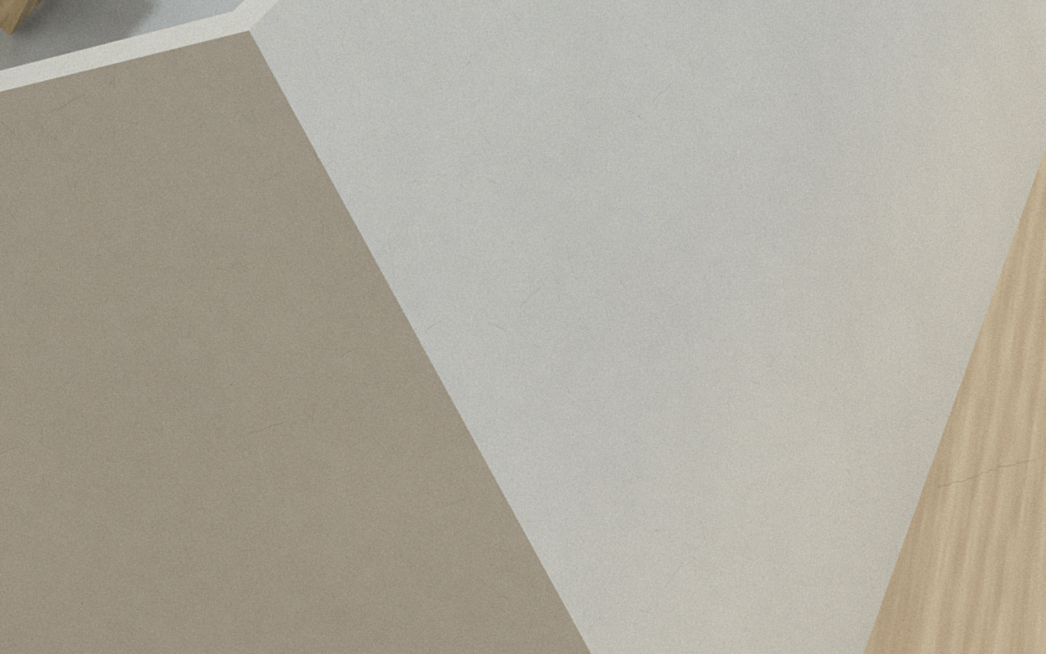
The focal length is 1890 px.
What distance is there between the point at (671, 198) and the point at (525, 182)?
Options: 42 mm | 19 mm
42 mm
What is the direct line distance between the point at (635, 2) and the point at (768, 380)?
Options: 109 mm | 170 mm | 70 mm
70 mm
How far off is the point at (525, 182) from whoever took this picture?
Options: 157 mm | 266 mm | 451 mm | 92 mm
266 mm
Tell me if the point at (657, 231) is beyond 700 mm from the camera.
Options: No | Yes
No
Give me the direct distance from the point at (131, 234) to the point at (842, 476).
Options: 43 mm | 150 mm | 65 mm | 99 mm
150 mm
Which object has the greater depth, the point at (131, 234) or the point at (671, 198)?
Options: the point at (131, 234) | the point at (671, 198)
the point at (671, 198)
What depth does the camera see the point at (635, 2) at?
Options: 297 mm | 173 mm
297 mm
